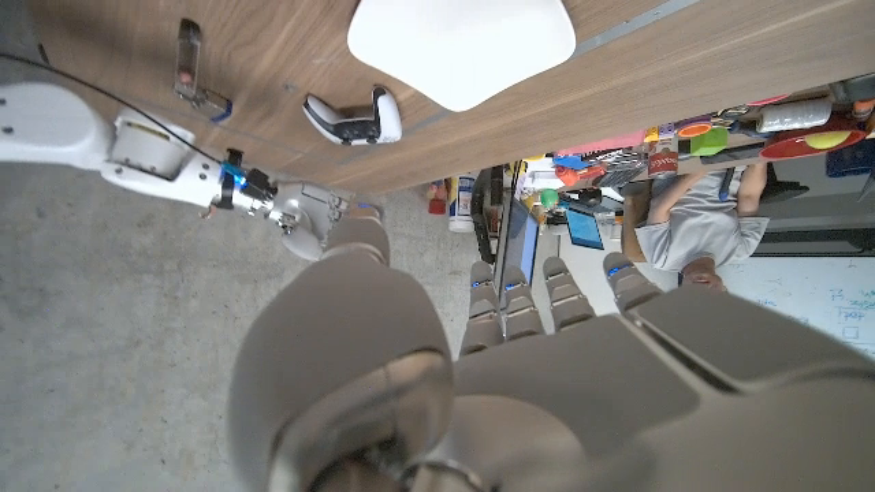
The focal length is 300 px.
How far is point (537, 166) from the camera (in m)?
1.09
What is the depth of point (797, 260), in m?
1.42
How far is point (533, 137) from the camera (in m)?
0.60
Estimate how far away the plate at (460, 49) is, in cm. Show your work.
Actual span ~ 25.3 cm
Opposite edges: (353, 56), (572, 56)
Span in the image = 572 - 353 = 219 px
Distance = focal length * actual span / span in the image = 300 * 25.3 / 219 = 34.7 cm
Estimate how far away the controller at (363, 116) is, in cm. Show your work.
Actual span ~ 15.1 cm
Opposite edges: (312, 123), (399, 112)
Span in the image = sqrt((399 - 312)**2 + (123 - 112)**2) = 88 px
Distance = focal length * actual span / span in the image = 300 * 15.1 / 88 = 51.5 cm
